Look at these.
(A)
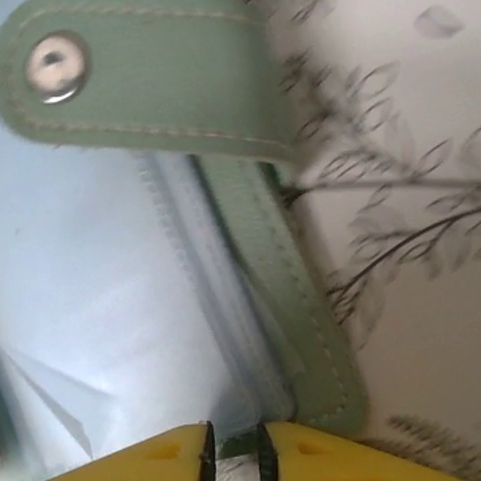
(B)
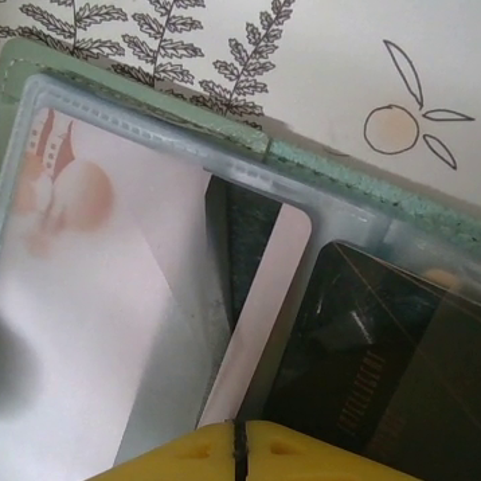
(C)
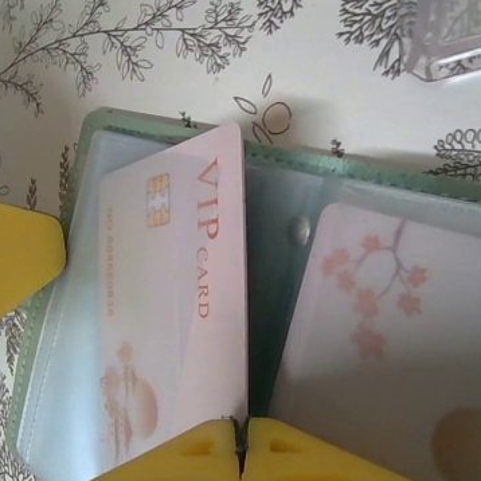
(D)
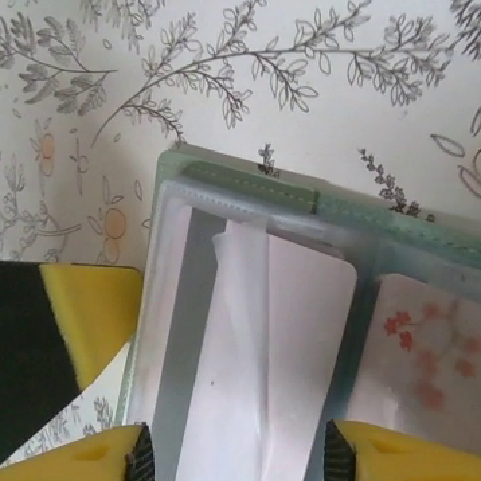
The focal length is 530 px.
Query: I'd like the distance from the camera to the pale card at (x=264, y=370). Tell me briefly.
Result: Roughly 4.6 in.
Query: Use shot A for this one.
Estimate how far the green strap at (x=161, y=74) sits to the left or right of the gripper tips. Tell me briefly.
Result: Probably 0.5 in to the left.
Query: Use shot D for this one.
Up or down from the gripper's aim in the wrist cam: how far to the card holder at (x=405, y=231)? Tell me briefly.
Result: About 1.1 in up.
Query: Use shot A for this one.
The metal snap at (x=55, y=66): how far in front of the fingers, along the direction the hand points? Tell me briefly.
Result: 0.4 in or so.
